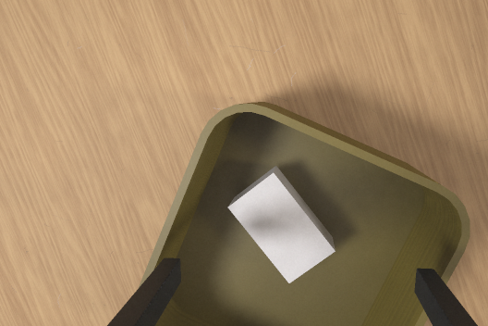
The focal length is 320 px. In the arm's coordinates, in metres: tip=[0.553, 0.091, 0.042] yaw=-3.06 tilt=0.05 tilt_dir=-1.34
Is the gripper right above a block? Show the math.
Block: at (282, 224)
Where the gripper would land: (297, 238)
Offset right in the image: about -0.008 m
Offset up in the image: about 0.008 m
Image right, in the arm's axes = (cos(yaw), sin(yaw)) = (cos(-3.06), sin(-3.06)) = (-0.997, -0.082)
Image up, in the arm's axes = (-sin(yaw), cos(yaw)) = (0.082, -0.997)
Move = offset right * image right + offset up * image up = -0.008 * (-0.997, -0.082) + 0.008 * (0.082, -0.997) = (0.009, -0.007) m
New position = tip + move = (0.553, 0.091) + (0.009, -0.007) = (0.562, 0.084) m
Distance to move = sqrt(0.009^2 + (-0.007)^2) = 0.011 m
Lined up (within 0.02 m)? 0.011 < 0.02, so yes
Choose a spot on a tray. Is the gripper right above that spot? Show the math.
Tray: at (335, 292)
Where the gripper would land: (297, 238)
Offset right in the image: about 0.024 m
Offset up in the image: about -0.041 m
Image right, in the arm's axes = (cos(yaw), sin(yaw)) = (cos(-3.06), sin(-3.06)) = (-0.997, -0.082)
Image up, in the arm's axes = (-sin(yaw), cos(yaw)) = (0.082, -0.997)
Move = offset right * image right + offset up * image up = 0.024 * (-0.997, -0.082) + (-0.041) * (0.082, -0.997) = (-0.027, 0.039) m
New position = tip + move = (0.553, 0.091) + (-0.027, 0.039) = (0.526, 0.130) m
Distance to move = sqrt((-0.027)^2 + 0.039^2) = 0.047 m
Lined up (within 0.02 m)? 0.047 >= 0.02, so no
